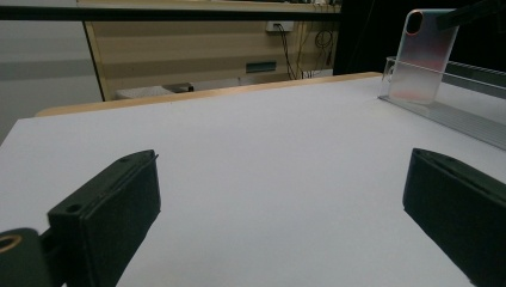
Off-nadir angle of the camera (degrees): 61
